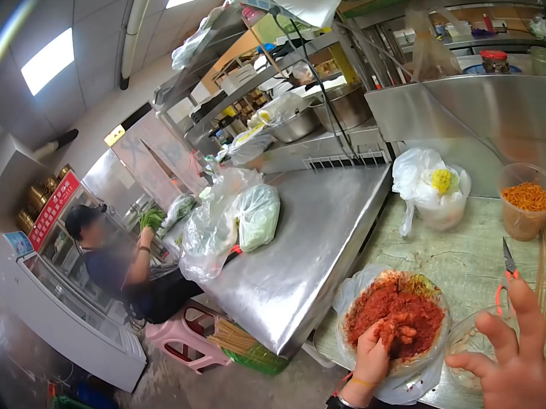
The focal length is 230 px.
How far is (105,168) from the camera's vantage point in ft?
9.764

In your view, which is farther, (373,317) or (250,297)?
(250,297)

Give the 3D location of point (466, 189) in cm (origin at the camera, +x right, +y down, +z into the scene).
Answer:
(45.2, -4.6, 40.5)

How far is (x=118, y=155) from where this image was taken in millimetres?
3145

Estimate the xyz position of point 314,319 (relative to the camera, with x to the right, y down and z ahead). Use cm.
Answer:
(8.7, 25.4, 46.0)

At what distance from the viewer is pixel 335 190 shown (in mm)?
701

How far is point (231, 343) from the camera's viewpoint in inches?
37.27

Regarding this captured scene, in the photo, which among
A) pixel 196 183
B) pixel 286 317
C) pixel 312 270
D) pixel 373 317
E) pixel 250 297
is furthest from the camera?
pixel 196 183

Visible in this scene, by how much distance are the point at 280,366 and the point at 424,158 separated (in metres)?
1.123

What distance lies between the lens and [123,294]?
101.1cm

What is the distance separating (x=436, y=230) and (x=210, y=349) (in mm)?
1377

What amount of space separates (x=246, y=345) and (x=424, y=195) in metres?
0.948

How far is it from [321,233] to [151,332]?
122.0cm

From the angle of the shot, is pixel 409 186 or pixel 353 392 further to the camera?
pixel 409 186

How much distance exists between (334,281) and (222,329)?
79.1cm

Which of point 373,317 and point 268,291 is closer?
point 373,317

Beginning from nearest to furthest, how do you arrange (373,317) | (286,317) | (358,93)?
(373,317)
(286,317)
(358,93)

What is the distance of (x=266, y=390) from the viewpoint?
92.8 centimetres

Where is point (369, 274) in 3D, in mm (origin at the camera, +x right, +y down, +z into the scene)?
(226, 164, 492)

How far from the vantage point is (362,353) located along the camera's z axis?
11.17 inches

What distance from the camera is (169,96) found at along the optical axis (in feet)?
4.293

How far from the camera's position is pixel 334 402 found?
10.57 inches

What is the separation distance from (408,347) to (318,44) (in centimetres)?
78.6
